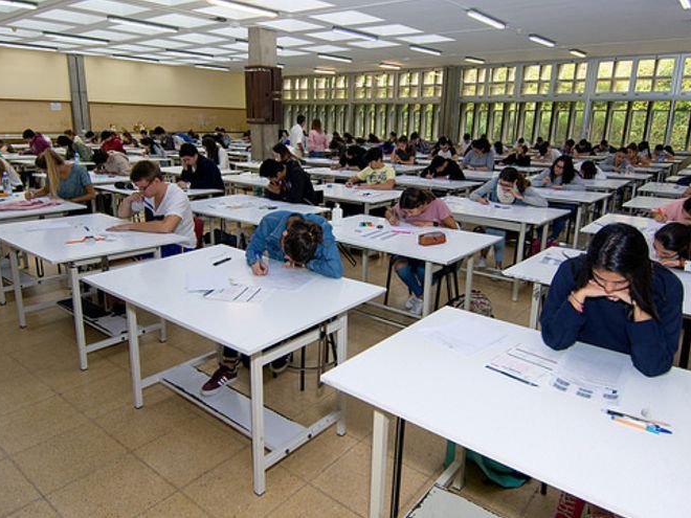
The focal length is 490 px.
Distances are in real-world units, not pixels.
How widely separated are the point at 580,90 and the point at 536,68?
147cm

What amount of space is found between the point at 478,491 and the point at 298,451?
0.91 meters

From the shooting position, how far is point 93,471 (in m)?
2.36

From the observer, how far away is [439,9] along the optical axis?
7876mm

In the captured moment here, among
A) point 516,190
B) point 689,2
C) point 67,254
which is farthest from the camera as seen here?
point 689,2

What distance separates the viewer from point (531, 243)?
5470mm

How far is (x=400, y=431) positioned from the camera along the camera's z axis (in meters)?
1.86

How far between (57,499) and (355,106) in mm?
18104

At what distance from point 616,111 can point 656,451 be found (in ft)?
48.1

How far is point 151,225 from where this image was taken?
3.80m

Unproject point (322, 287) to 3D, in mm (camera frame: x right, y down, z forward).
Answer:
(-125, 154, 2697)

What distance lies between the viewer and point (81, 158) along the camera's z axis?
975cm

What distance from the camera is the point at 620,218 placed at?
15.4 ft

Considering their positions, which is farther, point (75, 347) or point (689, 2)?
point (689, 2)

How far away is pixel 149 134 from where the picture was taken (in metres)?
16.0

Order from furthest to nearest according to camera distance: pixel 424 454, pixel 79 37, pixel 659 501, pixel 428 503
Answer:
pixel 79 37 > pixel 424 454 > pixel 428 503 > pixel 659 501

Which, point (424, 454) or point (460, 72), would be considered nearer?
point (424, 454)

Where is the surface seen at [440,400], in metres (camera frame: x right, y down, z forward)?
(0.31, 0.46, 1.61)

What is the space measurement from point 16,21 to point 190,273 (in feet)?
32.8

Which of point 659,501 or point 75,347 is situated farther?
point 75,347

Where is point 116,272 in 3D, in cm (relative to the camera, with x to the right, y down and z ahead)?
(-138, 8, 294)

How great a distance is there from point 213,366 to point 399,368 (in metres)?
1.92

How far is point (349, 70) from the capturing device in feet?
57.4
